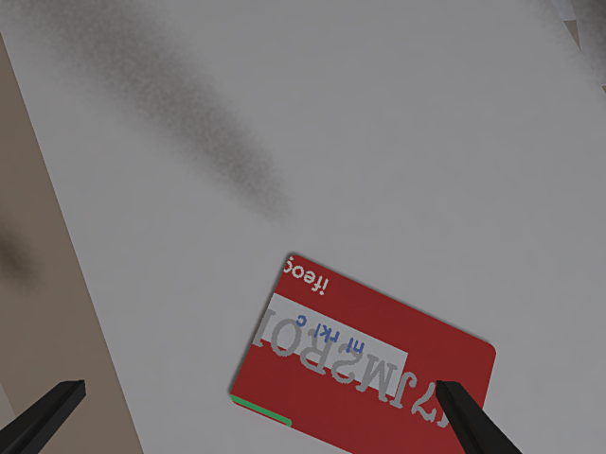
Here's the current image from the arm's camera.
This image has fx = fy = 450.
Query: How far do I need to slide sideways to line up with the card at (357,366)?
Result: right by 3 centimetres
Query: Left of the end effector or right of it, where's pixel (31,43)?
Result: left
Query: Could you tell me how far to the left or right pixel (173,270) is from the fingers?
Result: left by 3 centimetres
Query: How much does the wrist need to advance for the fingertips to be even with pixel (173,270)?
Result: 4 centimetres
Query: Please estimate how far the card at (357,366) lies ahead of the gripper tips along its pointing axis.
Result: 4 centimetres
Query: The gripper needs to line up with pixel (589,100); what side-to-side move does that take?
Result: right by 15 centimetres
